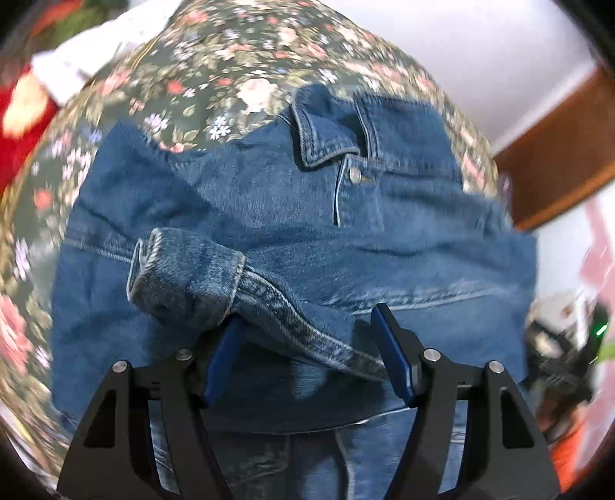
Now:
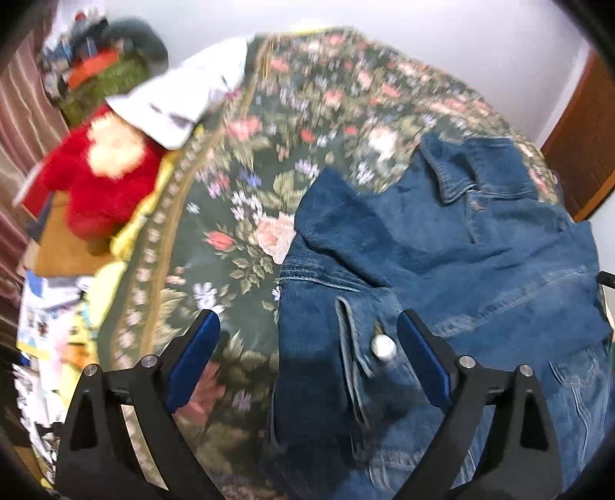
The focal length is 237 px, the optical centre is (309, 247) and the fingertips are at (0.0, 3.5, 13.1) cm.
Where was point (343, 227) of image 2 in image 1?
[125, 189]
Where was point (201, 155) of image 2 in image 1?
[68, 113]
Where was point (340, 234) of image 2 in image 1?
[120, 197]
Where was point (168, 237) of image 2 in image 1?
[15, 195]
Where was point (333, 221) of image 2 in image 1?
[116, 181]
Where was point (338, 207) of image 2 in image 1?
[119, 165]
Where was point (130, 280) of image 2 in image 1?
out of view
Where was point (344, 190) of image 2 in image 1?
[131, 145]
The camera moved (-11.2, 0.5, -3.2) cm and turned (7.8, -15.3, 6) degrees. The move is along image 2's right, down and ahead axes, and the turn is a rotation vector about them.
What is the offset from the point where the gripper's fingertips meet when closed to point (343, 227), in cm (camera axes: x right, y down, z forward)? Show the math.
Same point in image 1: (125, 189)
Lens distortion: too large to triangulate
Estimated depth ≈ 17.4 cm
Right of the camera = (x − centre x) × depth / focal length = (343 − 309) × 17.4 / 237 = 2.5 cm
Down from the camera = (y − centre y) × depth / focal length = (227 − 247) × 17.4 / 237 = -1.5 cm
From the fingertips = (right, down, depth) − fingertips = (2.5, -1.5, 17.4) − (0.0, 3.5, 13.1) = (2.5, -5.0, 4.3) cm
Between the fingers? no
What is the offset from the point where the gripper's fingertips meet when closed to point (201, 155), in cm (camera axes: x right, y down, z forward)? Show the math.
Same point in image 1: (68, 113)
Lens distortion: too large to triangulate
Estimated depth ≈ 22.9 cm
Right of the camera ≈ -11.9 cm
Down from the camera ≈ -10.2 cm
From the fingertips = (right, down, depth) − fingertips = (-11.9, -10.2, 22.9) − (0.0, 3.5, 13.1) = (-11.9, -13.7, 9.8) cm
Between the fingers? no
